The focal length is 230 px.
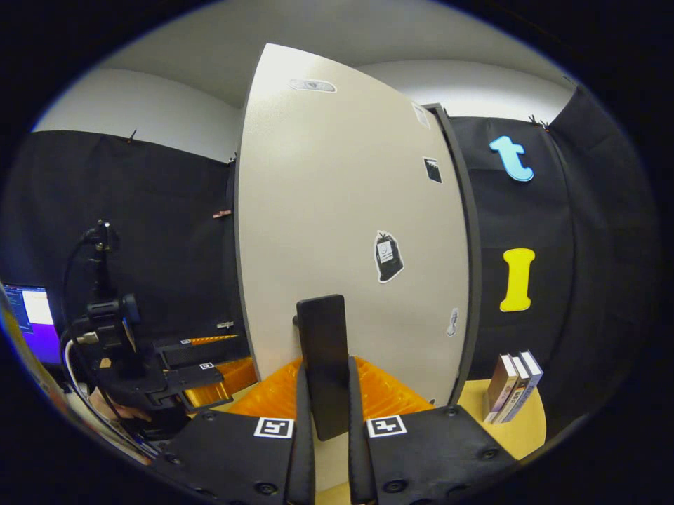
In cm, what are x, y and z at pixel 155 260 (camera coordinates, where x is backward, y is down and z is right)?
(-82.2, 3.7, -86.0)

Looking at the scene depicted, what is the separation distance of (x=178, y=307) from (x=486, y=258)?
1.481 meters

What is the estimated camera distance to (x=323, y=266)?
6.27 inches

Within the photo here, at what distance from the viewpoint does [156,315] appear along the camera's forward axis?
2.552ft

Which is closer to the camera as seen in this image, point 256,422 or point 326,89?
point 256,422

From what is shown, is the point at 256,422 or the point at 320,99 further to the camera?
the point at 320,99

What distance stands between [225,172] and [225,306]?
0.933 m

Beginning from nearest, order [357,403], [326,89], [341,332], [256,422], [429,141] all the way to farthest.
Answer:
[256,422] < [357,403] < [341,332] < [326,89] < [429,141]

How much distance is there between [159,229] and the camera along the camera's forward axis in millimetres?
864

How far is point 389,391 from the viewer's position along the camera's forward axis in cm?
9.1

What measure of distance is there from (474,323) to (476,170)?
0.880 metres

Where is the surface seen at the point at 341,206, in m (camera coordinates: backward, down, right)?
(-0.173, -0.041, 0.004)

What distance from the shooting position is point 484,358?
836 mm

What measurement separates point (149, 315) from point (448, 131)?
133.5 cm

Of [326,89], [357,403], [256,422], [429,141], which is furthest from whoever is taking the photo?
[429,141]

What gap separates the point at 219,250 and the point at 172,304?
44.9cm

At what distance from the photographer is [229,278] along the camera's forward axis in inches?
47.13

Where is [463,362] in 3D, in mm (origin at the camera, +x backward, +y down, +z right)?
(-352, 247, 259)

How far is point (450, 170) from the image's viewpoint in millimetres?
350

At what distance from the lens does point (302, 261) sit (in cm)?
15.1

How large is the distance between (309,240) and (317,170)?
64mm

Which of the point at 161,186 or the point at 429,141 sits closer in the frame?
the point at 429,141

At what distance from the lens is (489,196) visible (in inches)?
33.24
